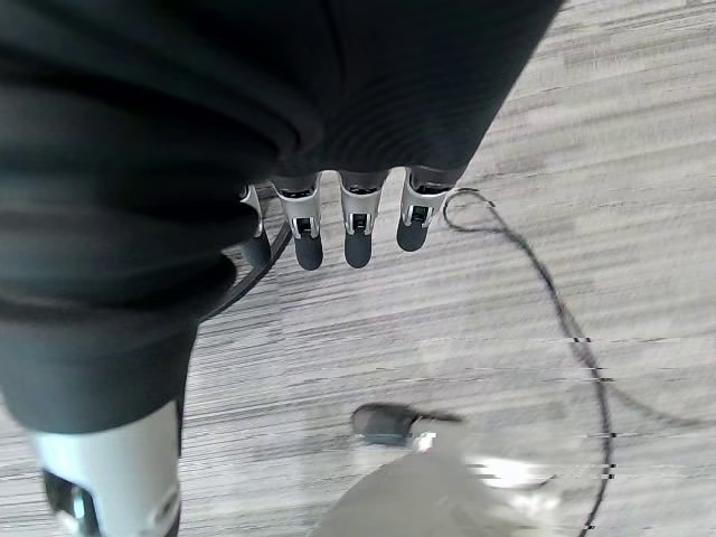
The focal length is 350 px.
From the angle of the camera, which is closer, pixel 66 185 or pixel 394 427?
pixel 66 185

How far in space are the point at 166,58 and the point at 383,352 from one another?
604 millimetres

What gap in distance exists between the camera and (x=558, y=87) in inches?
25.82

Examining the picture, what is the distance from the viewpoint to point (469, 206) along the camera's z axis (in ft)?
2.14

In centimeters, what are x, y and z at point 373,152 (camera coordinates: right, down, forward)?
(0.8, -3.2, 8.5)

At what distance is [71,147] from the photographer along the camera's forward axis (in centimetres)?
4.0

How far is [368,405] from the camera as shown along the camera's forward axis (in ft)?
2.01

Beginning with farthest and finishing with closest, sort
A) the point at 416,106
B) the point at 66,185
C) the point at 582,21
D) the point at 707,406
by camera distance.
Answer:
the point at 582,21 → the point at 707,406 → the point at 416,106 → the point at 66,185

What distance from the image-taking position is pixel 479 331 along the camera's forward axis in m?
0.60

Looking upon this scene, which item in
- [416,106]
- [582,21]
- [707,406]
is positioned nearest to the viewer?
[416,106]

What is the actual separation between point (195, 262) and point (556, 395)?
66.4cm

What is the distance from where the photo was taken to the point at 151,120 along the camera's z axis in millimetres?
44

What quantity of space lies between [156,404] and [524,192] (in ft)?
2.33

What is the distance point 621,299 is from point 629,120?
1.056ft

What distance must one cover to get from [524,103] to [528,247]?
0.908 feet

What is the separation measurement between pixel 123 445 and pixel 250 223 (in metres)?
0.04

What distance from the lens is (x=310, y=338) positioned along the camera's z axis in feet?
2.09

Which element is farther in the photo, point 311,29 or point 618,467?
point 618,467

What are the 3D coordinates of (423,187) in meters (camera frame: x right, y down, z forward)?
(0.032, -0.038, 0.137)

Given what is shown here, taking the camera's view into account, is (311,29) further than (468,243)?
No

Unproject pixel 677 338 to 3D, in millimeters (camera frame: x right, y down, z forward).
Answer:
(546, 86, 571)

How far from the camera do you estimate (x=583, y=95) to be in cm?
64.6

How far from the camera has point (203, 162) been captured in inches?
2.07
